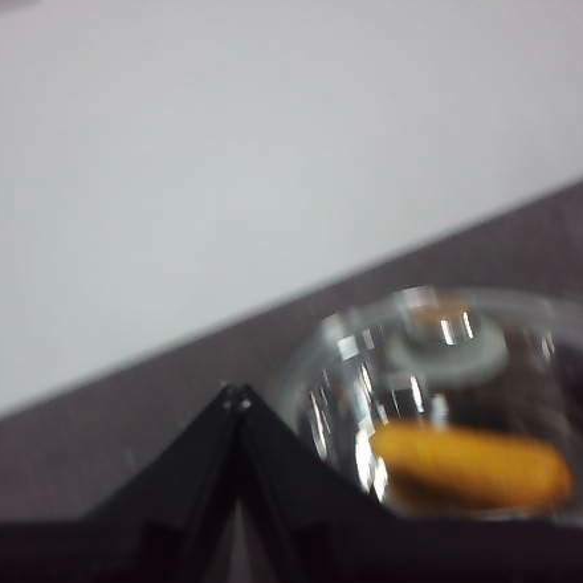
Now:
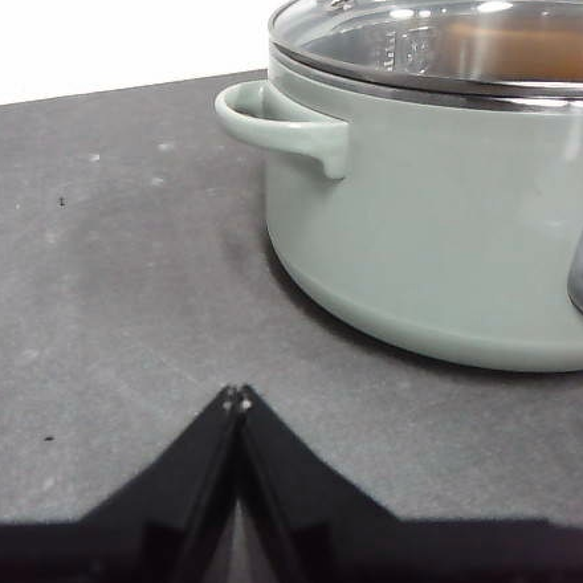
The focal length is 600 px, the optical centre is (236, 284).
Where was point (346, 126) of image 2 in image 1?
hidden
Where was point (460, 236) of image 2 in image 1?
out of view
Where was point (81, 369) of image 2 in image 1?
out of view
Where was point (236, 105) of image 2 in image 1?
hidden
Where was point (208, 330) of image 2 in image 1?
out of view
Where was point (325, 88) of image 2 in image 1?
hidden
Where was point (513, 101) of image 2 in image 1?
hidden
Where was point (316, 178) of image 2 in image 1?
hidden
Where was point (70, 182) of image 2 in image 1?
hidden
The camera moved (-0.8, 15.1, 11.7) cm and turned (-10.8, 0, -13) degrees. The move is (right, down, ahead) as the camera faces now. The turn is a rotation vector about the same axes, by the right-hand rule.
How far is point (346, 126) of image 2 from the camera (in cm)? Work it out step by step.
Match in image 1: hidden, so can't triangulate
Estimated depth ≈ 23.8 cm
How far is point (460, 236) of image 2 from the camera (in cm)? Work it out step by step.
Match in image 1: out of view, so can't triangulate
Estimated depth ≈ 23.0 cm
